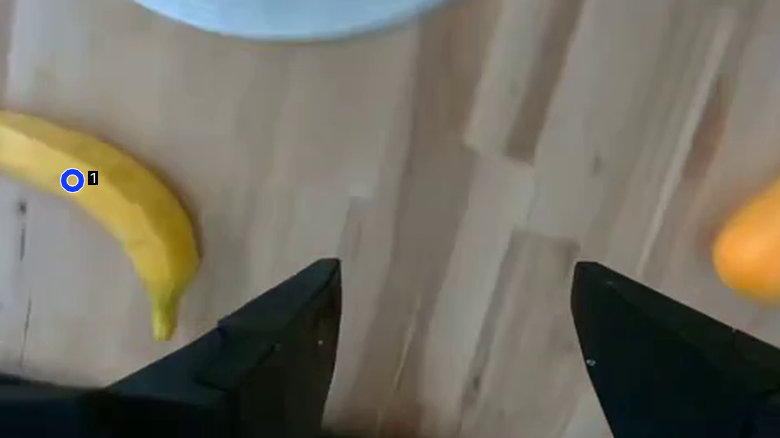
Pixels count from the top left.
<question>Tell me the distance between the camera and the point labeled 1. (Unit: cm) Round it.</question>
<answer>29</answer>
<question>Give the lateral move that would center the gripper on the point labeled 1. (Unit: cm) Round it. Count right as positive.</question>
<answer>-20</answer>
